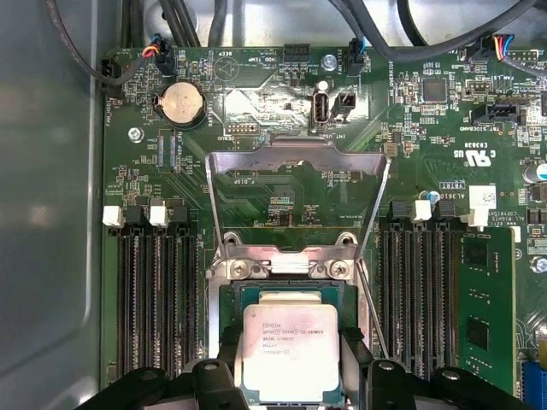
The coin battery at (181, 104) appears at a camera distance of 160mm.
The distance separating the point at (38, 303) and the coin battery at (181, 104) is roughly 102mm.
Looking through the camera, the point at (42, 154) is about 126mm away.
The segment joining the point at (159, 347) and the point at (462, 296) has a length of 142mm.
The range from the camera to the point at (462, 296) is 151mm.
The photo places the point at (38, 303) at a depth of 124mm.
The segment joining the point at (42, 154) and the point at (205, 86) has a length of 78mm.
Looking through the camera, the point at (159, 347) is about 160mm away.
